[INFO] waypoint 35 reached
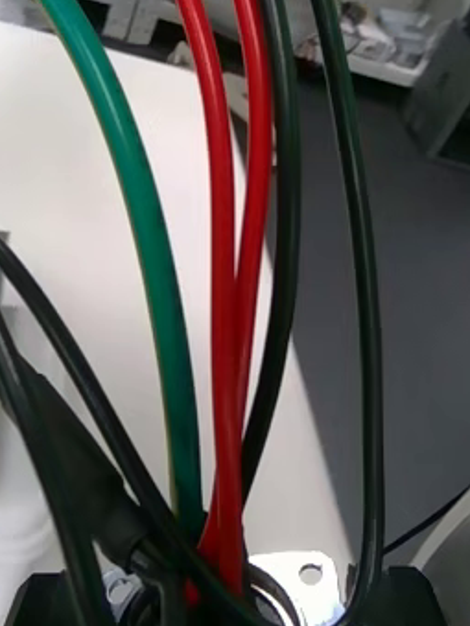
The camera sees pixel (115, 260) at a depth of 65 cm.
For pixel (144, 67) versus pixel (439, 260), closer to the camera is pixel (144, 67).
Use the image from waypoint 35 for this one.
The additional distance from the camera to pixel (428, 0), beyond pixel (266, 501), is 260 cm.
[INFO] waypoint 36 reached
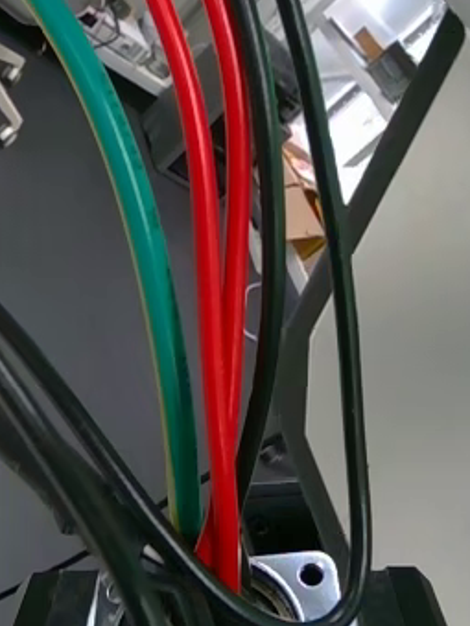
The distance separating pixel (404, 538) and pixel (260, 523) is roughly 11 cm.
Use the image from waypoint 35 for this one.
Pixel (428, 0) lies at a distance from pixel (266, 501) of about 313 cm.
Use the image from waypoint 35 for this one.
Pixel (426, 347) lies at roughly 190 cm from the camera.
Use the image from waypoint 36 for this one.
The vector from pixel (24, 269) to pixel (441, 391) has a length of 179 cm.
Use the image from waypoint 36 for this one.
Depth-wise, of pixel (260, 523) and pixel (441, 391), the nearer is pixel (441, 391).
